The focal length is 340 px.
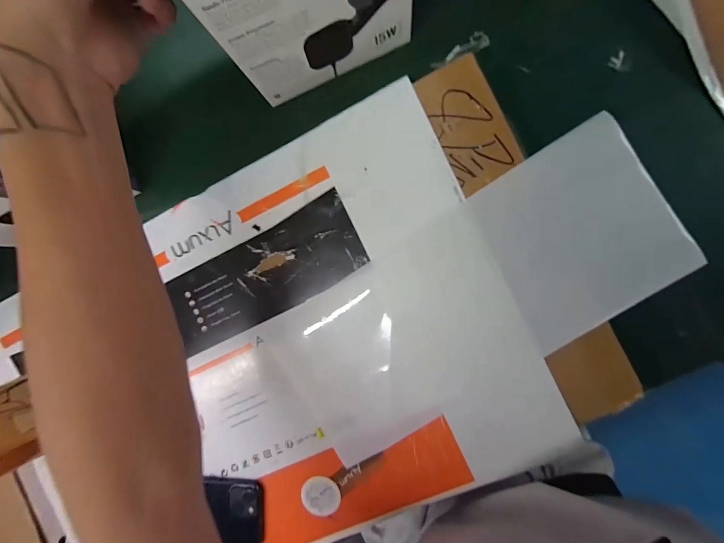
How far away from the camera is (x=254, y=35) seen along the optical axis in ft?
0.817

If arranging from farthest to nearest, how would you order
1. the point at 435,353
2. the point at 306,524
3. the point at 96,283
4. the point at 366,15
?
1. the point at 306,524
2. the point at 435,353
3. the point at 366,15
4. the point at 96,283

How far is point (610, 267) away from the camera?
0.308 metres

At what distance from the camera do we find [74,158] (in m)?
0.182

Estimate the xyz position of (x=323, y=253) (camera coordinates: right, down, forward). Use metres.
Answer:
(-0.038, -0.018, 0.340)

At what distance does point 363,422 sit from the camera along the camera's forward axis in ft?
1.118

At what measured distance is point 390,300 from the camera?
0.332 metres

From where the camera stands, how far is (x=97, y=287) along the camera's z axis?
0.601ft

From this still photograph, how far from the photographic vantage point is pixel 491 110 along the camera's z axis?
0.311 metres

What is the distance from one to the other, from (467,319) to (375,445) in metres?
0.153

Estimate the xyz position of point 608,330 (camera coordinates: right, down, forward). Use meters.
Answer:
(0.226, 0.054, 0.313)

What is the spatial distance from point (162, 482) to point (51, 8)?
250 mm

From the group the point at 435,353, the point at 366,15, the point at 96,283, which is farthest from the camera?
the point at 435,353

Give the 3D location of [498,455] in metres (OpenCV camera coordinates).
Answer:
(0.130, 0.176, 0.328)

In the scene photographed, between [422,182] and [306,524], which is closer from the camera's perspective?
[422,182]

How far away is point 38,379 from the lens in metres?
0.177

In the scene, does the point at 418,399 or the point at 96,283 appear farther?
the point at 418,399

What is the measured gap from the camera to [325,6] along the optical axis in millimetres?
247

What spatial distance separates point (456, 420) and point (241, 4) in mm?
375

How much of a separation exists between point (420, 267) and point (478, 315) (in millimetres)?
70

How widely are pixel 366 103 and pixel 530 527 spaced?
39.5 centimetres

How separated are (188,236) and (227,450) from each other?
0.227 meters

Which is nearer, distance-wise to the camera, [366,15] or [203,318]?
[366,15]
